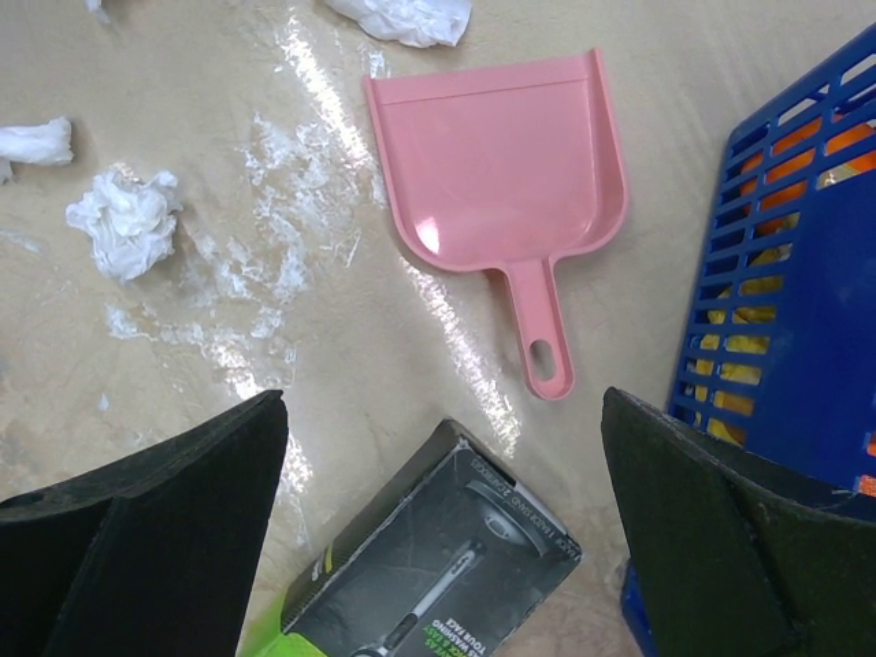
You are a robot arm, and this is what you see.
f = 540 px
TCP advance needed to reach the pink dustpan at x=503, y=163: 8 inches
